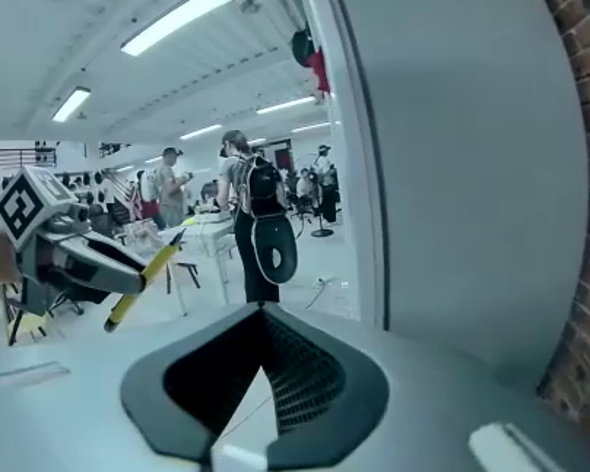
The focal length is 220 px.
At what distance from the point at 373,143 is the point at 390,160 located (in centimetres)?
4.0

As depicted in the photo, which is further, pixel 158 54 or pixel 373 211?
pixel 158 54

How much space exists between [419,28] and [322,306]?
1898 millimetres

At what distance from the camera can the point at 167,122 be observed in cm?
349.7

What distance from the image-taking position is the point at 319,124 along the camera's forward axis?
13.603 ft

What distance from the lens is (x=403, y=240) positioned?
1.259ft

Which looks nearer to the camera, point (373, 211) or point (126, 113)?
point (373, 211)

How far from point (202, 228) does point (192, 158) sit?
2.908 m

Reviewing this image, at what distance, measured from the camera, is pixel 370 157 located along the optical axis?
14.03 inches

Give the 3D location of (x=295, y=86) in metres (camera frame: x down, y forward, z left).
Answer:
(-2.907, 3.749, -0.078)

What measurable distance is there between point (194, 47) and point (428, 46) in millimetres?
2945

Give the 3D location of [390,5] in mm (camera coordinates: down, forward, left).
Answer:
(-402, 259, -192)

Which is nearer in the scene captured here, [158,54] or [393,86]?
[393,86]

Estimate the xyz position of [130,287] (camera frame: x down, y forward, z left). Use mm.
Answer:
(60, 195, 168)

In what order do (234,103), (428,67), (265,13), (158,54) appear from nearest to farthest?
(428,67) < (265,13) < (158,54) < (234,103)

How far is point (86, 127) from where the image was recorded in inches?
109.24

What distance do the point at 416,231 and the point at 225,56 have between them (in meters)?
3.285

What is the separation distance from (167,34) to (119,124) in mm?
3029

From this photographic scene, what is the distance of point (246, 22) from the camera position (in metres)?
1.694

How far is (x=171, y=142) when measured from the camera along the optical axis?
3.640 m

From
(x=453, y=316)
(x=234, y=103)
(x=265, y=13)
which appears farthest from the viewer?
(x=234, y=103)

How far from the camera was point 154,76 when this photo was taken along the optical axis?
2.296 m

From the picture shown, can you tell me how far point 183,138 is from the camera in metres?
3.615
